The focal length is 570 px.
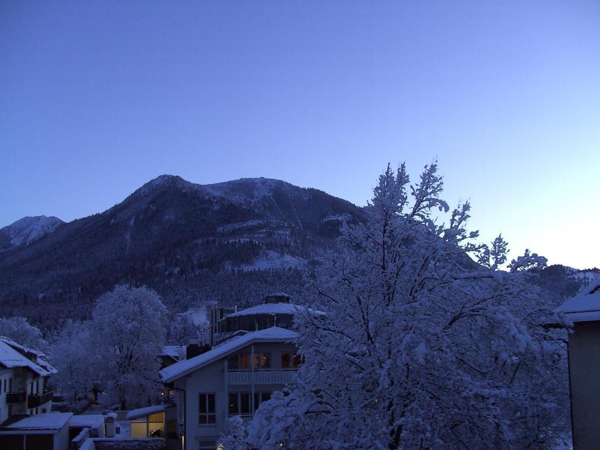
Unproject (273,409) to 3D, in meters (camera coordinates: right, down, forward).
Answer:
(-0.47, 3.25, 10.12)

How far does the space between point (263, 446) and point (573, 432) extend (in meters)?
5.13

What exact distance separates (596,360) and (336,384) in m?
4.38

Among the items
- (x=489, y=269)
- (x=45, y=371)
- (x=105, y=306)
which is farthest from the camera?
(x=105, y=306)

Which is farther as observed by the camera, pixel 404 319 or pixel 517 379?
pixel 517 379

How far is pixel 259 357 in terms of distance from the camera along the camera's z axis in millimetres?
32188

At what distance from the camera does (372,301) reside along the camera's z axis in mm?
10641

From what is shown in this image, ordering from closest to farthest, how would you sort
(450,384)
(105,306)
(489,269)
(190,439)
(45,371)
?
(450,384) < (489,269) < (190,439) < (45,371) < (105,306)

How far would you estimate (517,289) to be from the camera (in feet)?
33.0

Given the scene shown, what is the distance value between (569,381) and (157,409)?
36856 millimetres

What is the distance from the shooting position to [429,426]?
877 centimetres

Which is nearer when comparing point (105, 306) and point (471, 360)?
point (471, 360)

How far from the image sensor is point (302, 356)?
515 inches

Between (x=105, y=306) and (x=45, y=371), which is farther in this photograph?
(x=105, y=306)

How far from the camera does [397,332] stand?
9328 millimetres

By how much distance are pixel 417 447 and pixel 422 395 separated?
2.58 ft

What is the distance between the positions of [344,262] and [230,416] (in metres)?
22.9

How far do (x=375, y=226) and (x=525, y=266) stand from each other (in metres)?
2.87

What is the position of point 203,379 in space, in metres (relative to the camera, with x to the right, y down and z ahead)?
(-5.33, 8.58, 31.78)

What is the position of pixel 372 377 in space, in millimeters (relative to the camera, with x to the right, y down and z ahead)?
(1245, 2626, 9883)

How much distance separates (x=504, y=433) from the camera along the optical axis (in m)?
8.62

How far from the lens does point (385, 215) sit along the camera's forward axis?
36.4ft

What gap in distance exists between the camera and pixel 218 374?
105 feet
